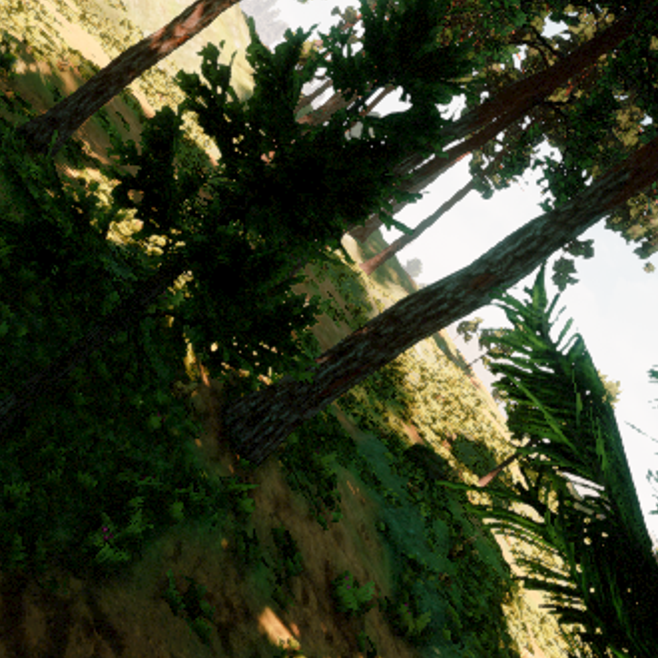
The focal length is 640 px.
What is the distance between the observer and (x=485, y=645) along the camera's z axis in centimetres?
1440

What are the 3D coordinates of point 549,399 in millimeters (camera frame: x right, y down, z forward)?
(740, 214, 2265)

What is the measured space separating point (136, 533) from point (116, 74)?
30.7 ft

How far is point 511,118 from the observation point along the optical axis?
20.2 metres

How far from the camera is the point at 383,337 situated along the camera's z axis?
10.8 meters

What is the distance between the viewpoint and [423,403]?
91.8ft

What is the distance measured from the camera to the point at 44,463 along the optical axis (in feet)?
22.7

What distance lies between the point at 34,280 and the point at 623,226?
114 feet

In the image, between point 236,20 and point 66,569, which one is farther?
point 236,20

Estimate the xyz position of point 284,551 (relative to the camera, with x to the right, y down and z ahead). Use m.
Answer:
(-0.73, 3.33, 10.79)

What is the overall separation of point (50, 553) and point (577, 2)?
18.3 metres

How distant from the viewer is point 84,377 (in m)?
7.88

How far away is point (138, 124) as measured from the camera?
21359 mm

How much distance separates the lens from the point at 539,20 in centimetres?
3973

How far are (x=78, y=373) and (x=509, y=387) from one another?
653 cm

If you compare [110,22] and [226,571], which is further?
[110,22]

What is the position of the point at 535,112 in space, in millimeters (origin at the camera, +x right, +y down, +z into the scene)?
(13336, -14138, 39786)

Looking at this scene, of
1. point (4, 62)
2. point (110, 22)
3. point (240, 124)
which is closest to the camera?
point (240, 124)

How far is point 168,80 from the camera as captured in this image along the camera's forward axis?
3097 cm

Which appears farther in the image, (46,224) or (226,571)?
(226,571)

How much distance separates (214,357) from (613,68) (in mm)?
16280

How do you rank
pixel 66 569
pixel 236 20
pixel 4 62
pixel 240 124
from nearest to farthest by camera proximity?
pixel 240 124 → pixel 66 569 → pixel 4 62 → pixel 236 20

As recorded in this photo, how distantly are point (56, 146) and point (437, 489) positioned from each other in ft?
43.7
